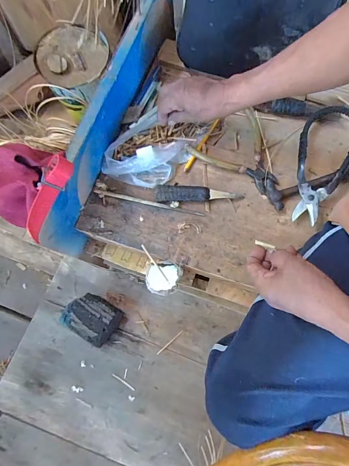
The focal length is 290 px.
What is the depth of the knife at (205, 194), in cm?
46.7
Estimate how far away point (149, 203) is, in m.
0.46
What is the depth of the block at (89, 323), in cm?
67.3
